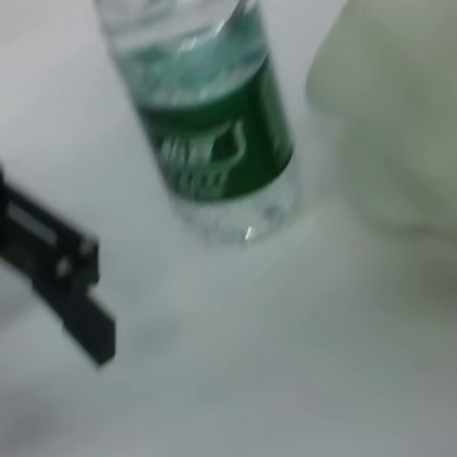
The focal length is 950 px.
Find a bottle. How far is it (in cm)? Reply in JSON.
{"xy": [181, 24], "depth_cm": 33.2}
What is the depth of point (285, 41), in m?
0.503
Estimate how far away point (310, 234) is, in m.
0.408
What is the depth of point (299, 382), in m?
0.359
